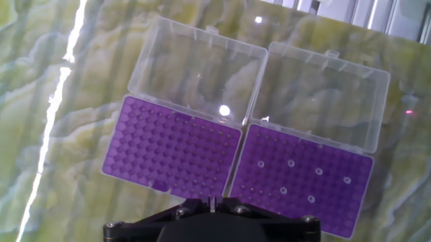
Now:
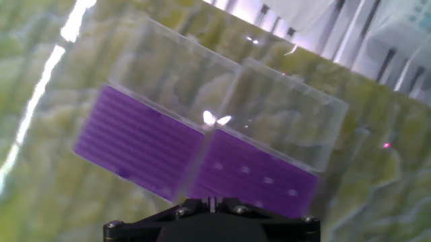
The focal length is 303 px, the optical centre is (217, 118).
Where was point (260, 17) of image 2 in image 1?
out of view
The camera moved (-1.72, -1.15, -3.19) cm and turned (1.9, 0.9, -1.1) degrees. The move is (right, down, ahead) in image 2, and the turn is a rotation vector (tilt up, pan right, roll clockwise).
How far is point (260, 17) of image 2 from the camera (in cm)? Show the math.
Same point in image 1: out of view, so can't triangulate
Depth by eye ~ 37.3 cm
